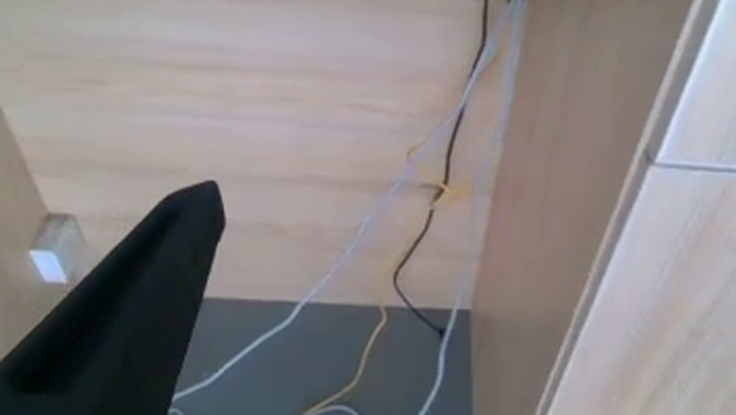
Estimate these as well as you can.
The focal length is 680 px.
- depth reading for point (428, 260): 1.26 meters
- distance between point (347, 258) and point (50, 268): 0.49 meters
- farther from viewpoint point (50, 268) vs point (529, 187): point (50, 268)
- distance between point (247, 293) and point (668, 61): 1.08 meters
